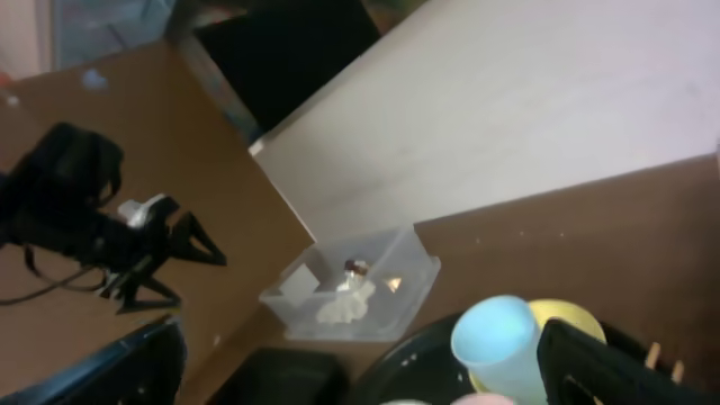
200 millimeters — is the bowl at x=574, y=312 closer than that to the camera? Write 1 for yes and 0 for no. 0
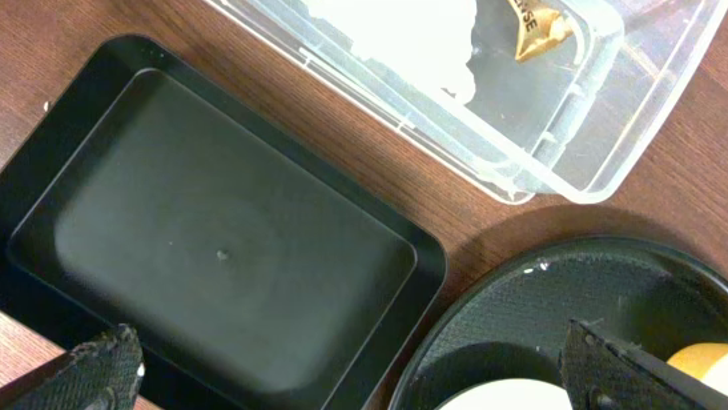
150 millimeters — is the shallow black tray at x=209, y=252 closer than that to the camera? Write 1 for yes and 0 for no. 0
